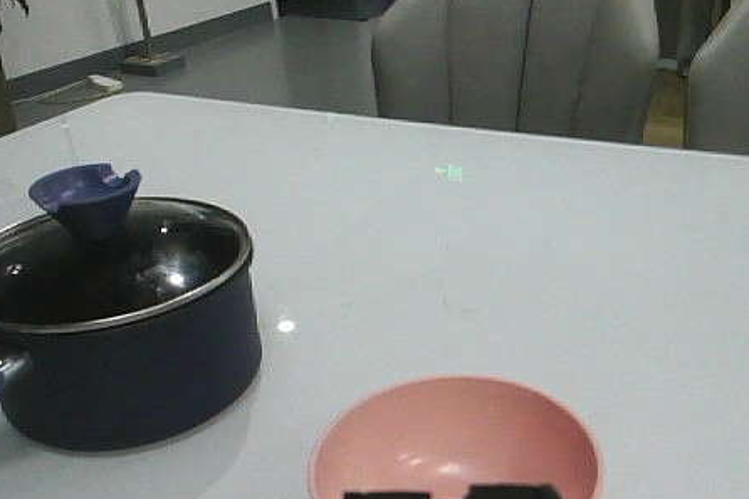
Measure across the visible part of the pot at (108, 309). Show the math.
Actual span ~ 16.4 cm
Opposite edges: (54, 445), (135, 171)
Span in the image = sqrt((135 - 54)**2 + (445 - 171)**2) = 286 px
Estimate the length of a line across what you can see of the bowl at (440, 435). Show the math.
Actual span ~ 13.2 cm
Opposite edges: (311, 461), (600, 461)
Span in the image = 600 - 311 = 289 px
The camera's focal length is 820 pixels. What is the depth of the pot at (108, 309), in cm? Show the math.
Depth = focal length * actual span / span in the image = 820 * 16.4 / 286 = 47.0 cm
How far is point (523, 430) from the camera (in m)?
0.428
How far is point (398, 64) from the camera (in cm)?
140.5
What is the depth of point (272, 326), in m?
0.599
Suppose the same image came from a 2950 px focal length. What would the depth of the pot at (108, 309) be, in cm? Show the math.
Depth = focal length * actual span / span in the image = 2950 * 16.4 / 286 = 169.2 cm
